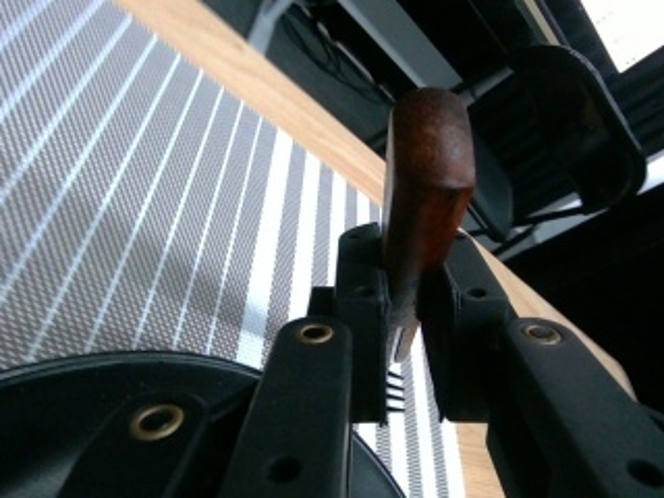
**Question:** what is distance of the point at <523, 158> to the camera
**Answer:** Somewhere near 2.181 meters.

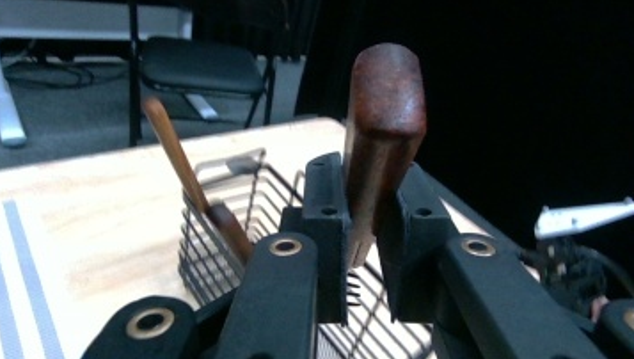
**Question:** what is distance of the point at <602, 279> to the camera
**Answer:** Somewhere near 0.367 meters.

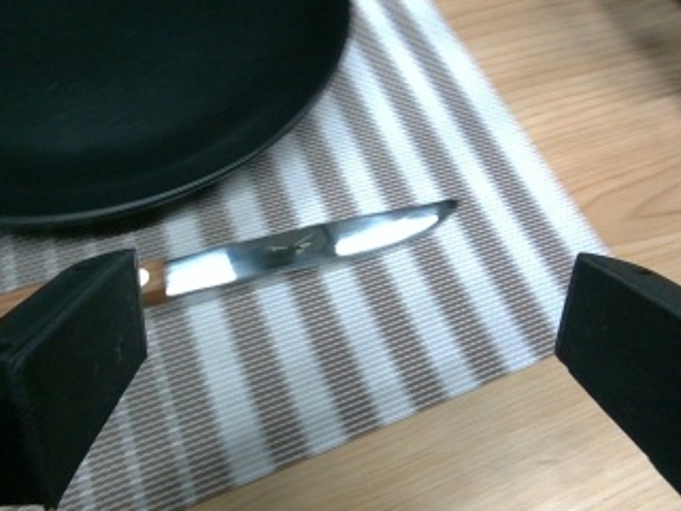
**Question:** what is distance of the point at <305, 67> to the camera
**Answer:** Somewhere near 0.174 meters.

